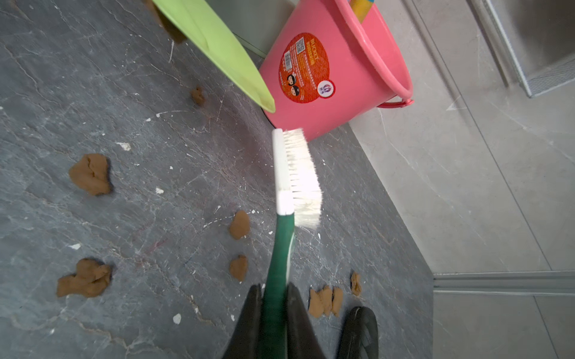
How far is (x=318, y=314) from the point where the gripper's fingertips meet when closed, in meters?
0.227

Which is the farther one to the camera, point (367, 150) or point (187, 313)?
point (367, 150)

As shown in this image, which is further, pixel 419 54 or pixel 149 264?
pixel 419 54

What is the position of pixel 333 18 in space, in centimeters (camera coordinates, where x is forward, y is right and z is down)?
(21.9, 6.2, -16.4)

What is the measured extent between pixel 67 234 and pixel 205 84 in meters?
0.219

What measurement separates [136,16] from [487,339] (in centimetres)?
88.9

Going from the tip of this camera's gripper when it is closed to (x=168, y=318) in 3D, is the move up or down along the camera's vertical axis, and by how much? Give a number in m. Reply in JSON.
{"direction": "down", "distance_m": 0.063}

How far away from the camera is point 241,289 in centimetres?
22.5

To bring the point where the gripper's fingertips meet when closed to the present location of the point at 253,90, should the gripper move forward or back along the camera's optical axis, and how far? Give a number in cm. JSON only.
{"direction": "forward", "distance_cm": 1.7}

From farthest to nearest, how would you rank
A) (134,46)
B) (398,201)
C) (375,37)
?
(398,201) → (375,37) → (134,46)

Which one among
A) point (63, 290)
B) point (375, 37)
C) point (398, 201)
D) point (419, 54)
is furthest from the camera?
point (398, 201)

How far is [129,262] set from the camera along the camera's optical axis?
6.74 inches

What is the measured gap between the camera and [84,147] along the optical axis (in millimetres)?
176

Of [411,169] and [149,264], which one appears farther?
[411,169]

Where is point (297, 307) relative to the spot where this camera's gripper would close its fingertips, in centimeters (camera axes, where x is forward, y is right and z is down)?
(-1.8, 0.7, -0.5)

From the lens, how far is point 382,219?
50.9cm

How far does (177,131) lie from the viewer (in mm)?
236

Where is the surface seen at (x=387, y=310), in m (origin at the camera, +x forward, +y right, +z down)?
(0.391, 0.215, 0.238)

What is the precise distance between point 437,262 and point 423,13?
63.0cm

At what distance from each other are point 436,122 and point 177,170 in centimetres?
58.0

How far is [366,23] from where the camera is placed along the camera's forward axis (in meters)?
0.345

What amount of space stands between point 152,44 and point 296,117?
0.209 meters

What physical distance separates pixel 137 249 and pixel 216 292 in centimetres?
8.4

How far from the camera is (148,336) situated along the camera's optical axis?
0.164 meters

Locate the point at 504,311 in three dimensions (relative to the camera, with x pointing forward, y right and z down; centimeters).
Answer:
(49.1, 55.6, 30.0)

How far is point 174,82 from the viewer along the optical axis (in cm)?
25.4

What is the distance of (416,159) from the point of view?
1.787 feet
